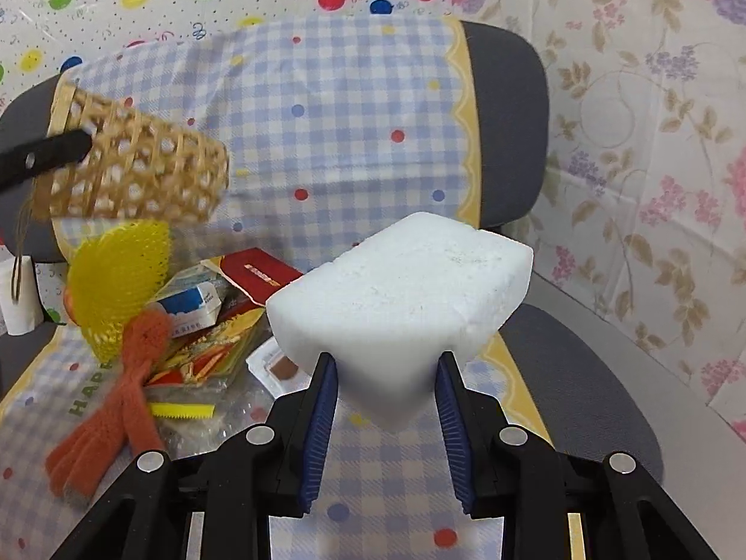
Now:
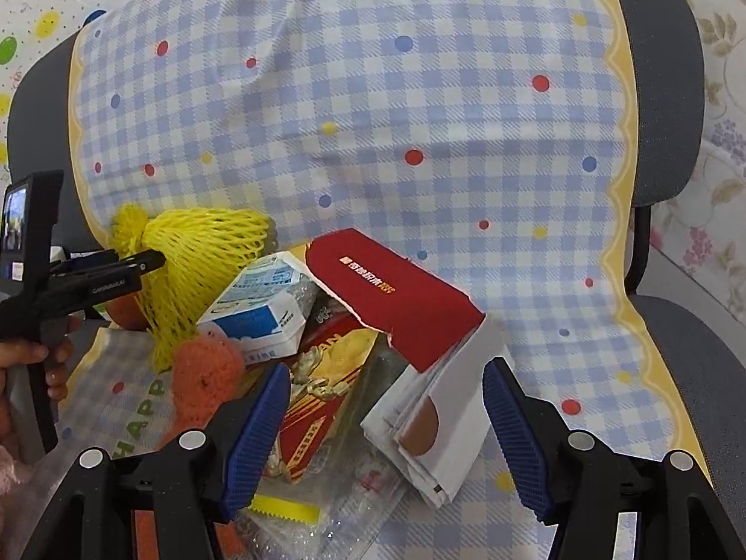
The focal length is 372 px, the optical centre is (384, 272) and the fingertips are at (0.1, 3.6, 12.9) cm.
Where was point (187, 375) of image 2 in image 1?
[133, 336]
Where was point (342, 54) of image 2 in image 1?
[254, 118]
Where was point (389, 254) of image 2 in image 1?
[282, 265]
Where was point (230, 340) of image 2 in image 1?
[165, 311]
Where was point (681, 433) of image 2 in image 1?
[515, 392]
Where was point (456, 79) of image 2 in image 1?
[333, 137]
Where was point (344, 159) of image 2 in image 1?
[252, 195]
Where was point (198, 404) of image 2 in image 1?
[139, 358]
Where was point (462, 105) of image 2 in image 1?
[337, 155]
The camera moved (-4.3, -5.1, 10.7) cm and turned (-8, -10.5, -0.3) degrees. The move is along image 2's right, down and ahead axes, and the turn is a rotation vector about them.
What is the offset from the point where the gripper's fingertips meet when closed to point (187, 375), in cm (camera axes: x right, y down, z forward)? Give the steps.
In image 1: (133, 336)
Lens distortion: noticeable, but triangulation still works here
Corrected for the turn = (133, 336) rotated by (8, 10.5, 0.3) degrees = (224, 279)
Shift in y = 279 - 375 = -96 px
Pixels from centre = 279 - 272 = 7 px
Depth = (focal length * move down - pixels from centre * move ahead) / shift = (372 * (-5.1) - 7 * 10.7) / (-96) = (-1897.2 - 74.9) / (-96) = -1972.1 / (-96) = 20.5 cm
Right of the camera ~ -12.5 cm
Down from the camera ~ 6.4 cm
From the fingertips = (right, down, depth) - fingertips = (-12.5, 6.4, 20.5) - (0.1, 3.6, 12.9) = (-12.6, 2.8, 7.6) cm
Would the fingertips close on that exact spot? no
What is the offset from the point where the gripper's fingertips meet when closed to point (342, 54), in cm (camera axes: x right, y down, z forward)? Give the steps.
In image 1: (254, 118)
Lens distortion: too large to triangulate
Estimated depth ~ 26.3 cm
Right of the camera ~ -3.4 cm
Down from the camera ~ -17.7 cm
From the fingertips = (right, down, depth) - fingertips = (-3.4, -17.7, 26.3) - (0.1, 3.6, 12.9) = (-3.5, -21.3, 13.4) cm
Would the fingertips close on that exact spot? no
